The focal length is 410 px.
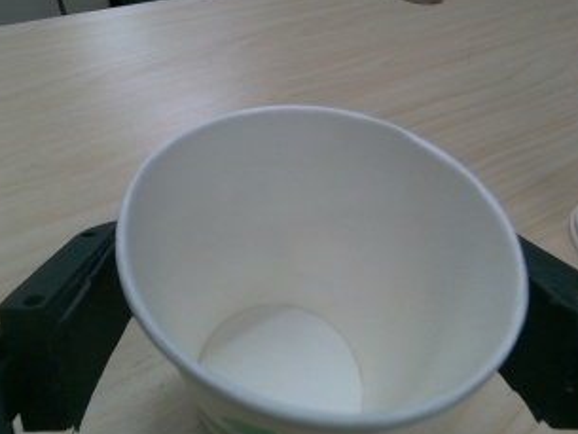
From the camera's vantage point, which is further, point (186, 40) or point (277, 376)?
point (186, 40)

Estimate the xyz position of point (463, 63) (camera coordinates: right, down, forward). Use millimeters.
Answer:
(127, -113, 313)

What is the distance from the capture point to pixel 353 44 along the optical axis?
0.318 m

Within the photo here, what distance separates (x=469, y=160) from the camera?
232 millimetres

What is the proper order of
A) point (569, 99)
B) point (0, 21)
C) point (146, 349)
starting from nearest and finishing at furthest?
point (146, 349)
point (569, 99)
point (0, 21)

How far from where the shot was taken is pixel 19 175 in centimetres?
18.5

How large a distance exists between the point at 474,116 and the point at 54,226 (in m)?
0.244

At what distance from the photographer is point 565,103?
0.942ft

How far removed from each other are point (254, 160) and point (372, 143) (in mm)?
27

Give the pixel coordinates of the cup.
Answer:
(323, 273)

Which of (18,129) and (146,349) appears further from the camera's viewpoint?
(18,129)

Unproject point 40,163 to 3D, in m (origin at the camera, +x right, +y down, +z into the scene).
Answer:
(-0.122, -0.026, 0.192)

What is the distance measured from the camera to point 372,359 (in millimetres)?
116

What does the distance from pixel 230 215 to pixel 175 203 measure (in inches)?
0.68

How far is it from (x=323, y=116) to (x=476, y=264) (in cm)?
4.5

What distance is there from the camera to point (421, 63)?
12.08 inches

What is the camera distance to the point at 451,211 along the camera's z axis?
3.50 inches

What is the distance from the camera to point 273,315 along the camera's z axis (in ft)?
0.456
